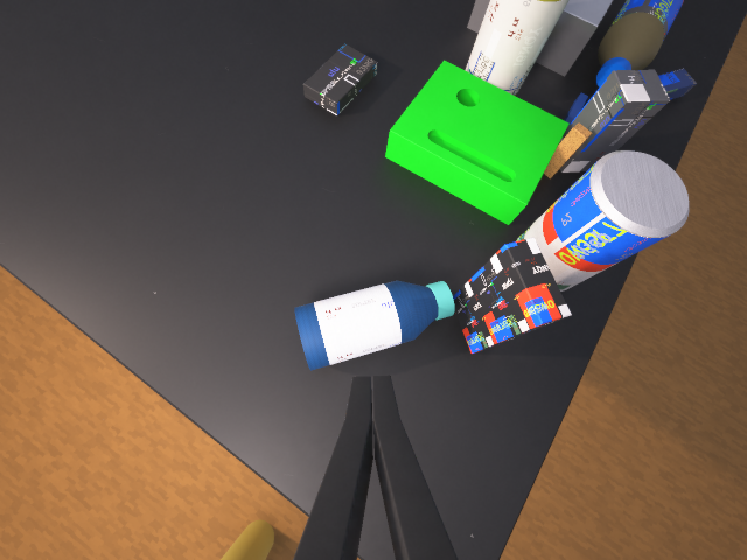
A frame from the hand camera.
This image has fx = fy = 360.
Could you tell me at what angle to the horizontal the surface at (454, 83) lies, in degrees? About 0°.
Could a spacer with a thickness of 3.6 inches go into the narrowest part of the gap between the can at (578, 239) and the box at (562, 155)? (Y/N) N.
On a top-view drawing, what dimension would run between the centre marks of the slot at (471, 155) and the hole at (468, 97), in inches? About 2.8 inches.
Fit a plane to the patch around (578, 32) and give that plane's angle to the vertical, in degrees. About 0°.
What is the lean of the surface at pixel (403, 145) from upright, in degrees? About 1°.
